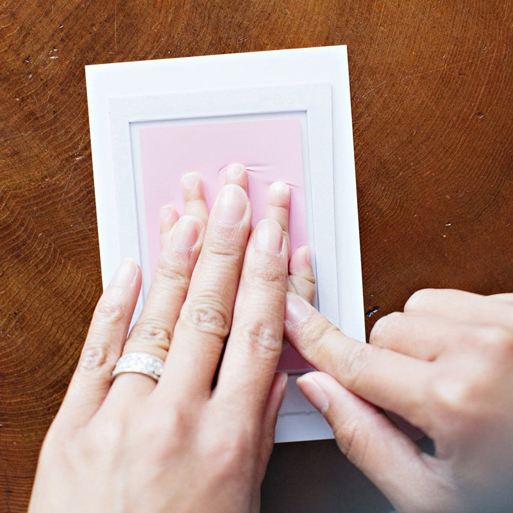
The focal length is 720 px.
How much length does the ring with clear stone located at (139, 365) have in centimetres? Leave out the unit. 2.0
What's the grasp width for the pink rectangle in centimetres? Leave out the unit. 8.5
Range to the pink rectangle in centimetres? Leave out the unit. 34.2
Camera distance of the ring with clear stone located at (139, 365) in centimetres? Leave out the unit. 30.4
